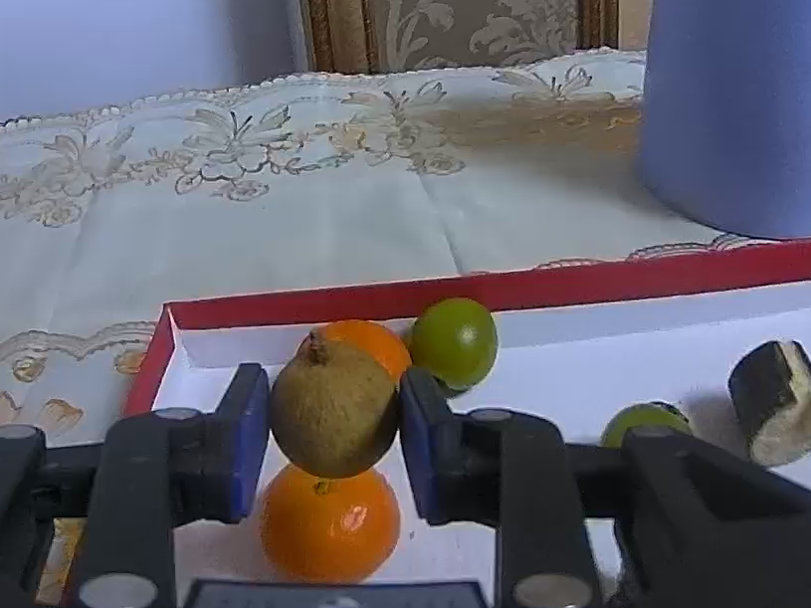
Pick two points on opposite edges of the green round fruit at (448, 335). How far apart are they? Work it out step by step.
Actual span ~ 3.5 cm
Edges: (422, 313), (490, 371)
Apparent span = sqrt((490 - 422)**2 + (371 - 313)**2) = 89 px
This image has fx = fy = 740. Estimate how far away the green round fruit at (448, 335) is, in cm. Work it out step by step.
Distance from the camera = focal length * actual span / apparent span = 740 * 3.5 / 89 = 29.1 cm
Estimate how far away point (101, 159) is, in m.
0.518
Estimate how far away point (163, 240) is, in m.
0.412
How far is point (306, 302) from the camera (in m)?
0.301
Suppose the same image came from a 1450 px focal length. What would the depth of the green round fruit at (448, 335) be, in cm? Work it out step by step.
Distance from the camera = focal length * actual span / apparent span = 1450 * 3.5 / 89 = 57.0 cm
